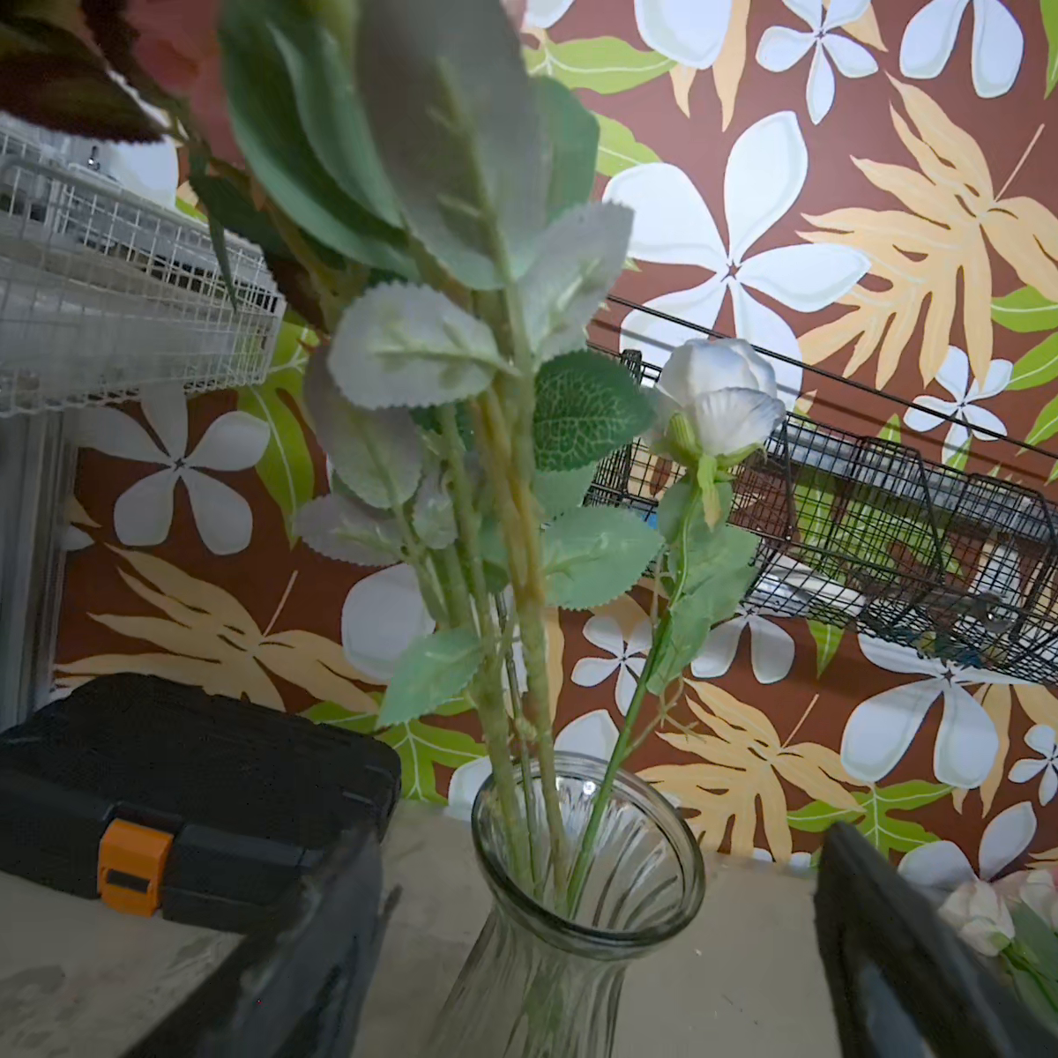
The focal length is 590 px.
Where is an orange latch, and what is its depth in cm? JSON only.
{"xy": [131, 846], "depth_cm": 35.4}
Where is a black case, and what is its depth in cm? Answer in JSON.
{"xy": [213, 769], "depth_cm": 40.7}
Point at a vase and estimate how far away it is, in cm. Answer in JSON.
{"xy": [531, 1004], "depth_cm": 22.1}
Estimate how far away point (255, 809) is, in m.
0.39
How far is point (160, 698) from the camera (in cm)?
45.3
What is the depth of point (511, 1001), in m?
0.23
